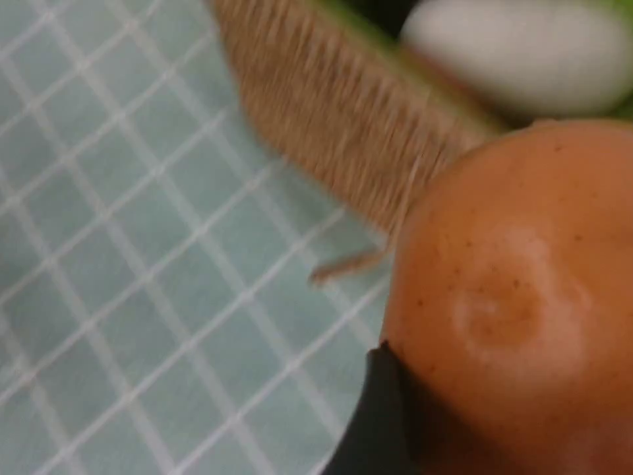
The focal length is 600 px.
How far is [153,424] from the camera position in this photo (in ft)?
1.12

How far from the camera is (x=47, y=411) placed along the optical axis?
351 millimetres

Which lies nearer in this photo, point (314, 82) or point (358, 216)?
point (314, 82)

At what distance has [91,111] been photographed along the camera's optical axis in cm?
41.4

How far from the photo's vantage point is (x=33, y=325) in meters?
0.37

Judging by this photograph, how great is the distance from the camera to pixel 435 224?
0.341ft

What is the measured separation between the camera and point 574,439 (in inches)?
3.35

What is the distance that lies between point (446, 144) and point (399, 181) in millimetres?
38

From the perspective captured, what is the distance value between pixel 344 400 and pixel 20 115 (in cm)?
29.5

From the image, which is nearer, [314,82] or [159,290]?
[314,82]

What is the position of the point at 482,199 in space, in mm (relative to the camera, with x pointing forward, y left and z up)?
(99, -28, 6)

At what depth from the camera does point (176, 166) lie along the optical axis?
392mm

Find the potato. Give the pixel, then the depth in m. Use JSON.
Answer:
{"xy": [552, 297], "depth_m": 0.088}

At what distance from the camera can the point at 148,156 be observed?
397mm

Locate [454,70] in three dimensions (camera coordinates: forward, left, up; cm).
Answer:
(30.9, -7.1, 8.6)

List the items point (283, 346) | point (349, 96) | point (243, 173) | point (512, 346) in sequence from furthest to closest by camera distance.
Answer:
point (243, 173) → point (283, 346) → point (349, 96) → point (512, 346)

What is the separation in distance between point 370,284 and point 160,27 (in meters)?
0.24

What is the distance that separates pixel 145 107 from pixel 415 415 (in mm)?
356
